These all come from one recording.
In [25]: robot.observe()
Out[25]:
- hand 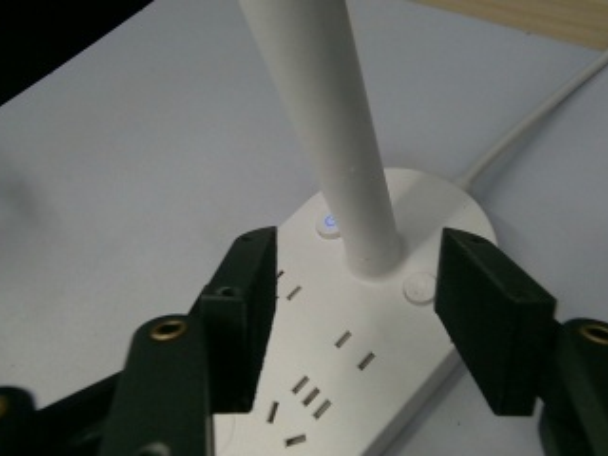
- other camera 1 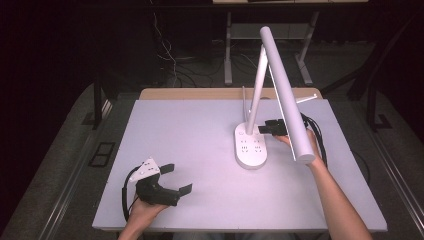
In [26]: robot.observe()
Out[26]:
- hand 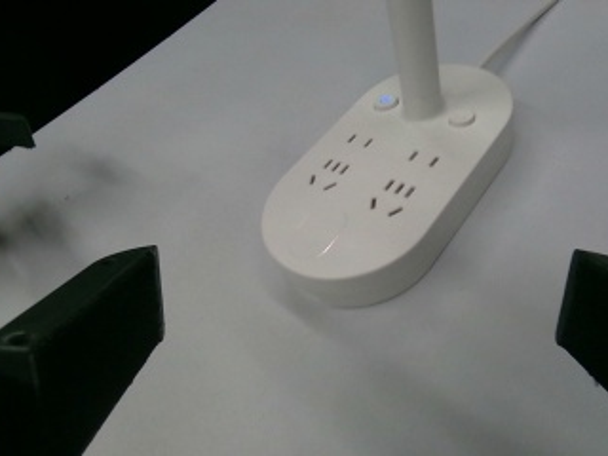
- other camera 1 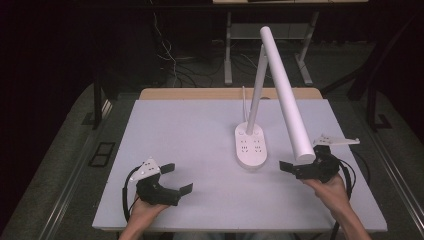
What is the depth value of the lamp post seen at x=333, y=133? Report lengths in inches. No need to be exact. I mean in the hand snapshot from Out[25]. Looks like 4in.
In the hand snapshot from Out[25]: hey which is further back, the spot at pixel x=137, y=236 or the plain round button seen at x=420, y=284 The more distant is the spot at pixel x=137, y=236.
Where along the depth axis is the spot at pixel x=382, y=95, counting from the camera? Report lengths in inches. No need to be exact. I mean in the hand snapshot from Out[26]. The camera is 11in from the spot at pixel x=382, y=95.
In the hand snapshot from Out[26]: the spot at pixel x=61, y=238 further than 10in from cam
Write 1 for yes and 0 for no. 1
